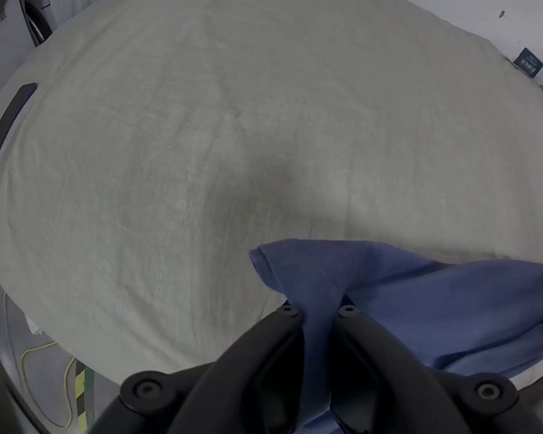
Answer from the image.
Given the spot at pixel (256,203) and the spot at pixel (291,24), return the one farther from the camera.
the spot at pixel (291,24)
Estimate depth: the spot at pixel (129,158).
around 218 millimeters
Which object lies further away from the lens, the spot at pixel (274,186) or the spot at pixel (340,91)?
the spot at pixel (340,91)
Depth estimate for the spot at pixel (460,92), please.
around 298 millimeters
what depth is the spot at pixel (133,103) at
around 241 millimeters
